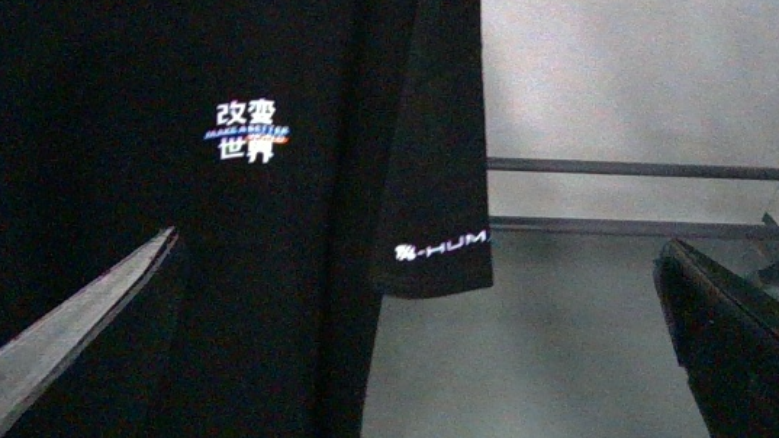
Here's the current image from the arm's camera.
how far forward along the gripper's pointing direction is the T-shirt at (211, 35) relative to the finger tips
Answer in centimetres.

23.4 cm.

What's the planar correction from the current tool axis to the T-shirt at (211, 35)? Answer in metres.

The gripper should go 0.096 m left and 0.043 m down.

